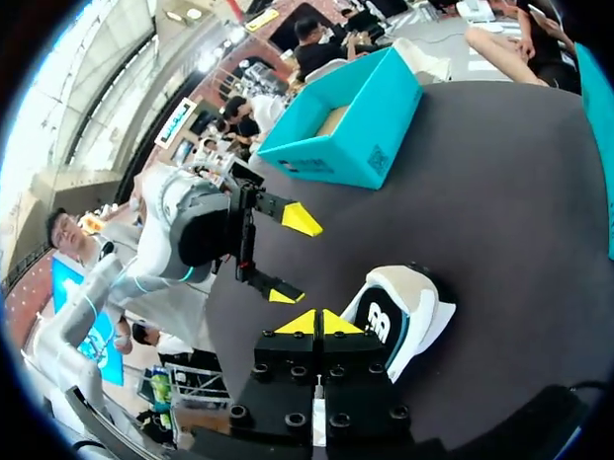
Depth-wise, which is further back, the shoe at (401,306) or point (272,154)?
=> Point (272,154)
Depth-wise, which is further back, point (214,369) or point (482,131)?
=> Point (214,369)
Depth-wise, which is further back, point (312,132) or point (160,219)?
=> Point (312,132)
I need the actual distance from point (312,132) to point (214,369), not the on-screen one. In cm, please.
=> Around 240.0 centimeters
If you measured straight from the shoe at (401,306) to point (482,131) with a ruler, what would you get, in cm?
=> Around 32.1 centimeters
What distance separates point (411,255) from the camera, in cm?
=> Around 26.3 centimeters
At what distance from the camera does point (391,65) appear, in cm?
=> Around 29.0 centimeters
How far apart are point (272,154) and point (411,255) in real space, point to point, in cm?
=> Around 39.5 centimeters
